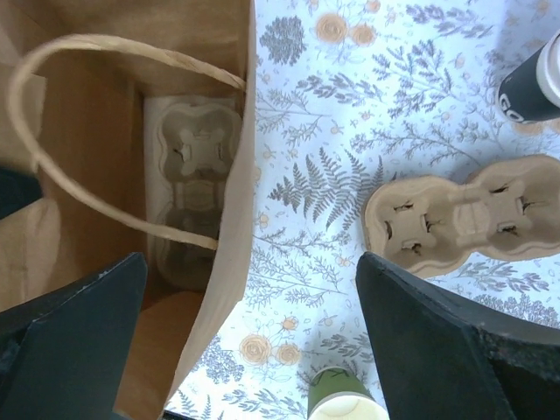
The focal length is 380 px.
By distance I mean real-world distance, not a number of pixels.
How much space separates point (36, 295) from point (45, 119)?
107mm

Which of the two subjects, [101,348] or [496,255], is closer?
[101,348]

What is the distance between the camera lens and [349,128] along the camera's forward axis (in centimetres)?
47.7

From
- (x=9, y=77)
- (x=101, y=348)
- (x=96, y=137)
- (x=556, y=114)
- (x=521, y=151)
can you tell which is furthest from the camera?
(x=521, y=151)

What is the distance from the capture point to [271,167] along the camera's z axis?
47.6cm

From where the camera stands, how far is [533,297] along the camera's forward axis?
0.473m

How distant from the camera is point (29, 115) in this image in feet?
0.662

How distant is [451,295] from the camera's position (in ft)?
0.333

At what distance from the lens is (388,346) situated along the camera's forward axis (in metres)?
0.117

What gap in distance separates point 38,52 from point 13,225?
0.097m

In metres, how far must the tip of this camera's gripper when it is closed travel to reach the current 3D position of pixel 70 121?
0.188

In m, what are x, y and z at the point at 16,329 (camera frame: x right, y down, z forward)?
(-0.052, 0.023, 0.070)

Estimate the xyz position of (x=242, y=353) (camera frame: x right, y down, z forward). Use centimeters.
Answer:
(-4.8, 18.1, 47.2)

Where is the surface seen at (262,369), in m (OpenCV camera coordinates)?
(-0.022, 0.201, 0.471)

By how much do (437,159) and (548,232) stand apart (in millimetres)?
137

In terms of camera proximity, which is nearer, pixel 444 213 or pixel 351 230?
pixel 444 213

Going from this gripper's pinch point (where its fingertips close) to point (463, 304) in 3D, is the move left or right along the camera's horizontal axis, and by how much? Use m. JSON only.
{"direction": "right", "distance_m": 0.056}

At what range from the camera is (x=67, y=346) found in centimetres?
8.5

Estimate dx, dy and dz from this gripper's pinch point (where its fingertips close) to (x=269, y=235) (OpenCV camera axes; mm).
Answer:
(-2, 12, 326)

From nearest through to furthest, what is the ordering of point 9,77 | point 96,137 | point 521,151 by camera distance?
point 9,77 < point 96,137 < point 521,151

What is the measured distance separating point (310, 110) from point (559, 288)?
14.45 inches

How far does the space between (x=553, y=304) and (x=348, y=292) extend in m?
0.242

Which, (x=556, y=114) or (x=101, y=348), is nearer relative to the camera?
(x=101, y=348)

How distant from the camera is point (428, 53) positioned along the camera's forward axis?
1.569ft

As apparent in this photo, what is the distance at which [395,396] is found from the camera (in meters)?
0.112

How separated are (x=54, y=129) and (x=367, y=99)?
36.2cm

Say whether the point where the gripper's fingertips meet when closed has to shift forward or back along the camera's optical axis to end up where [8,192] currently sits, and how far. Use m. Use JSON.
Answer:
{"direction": "forward", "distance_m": 0.041}
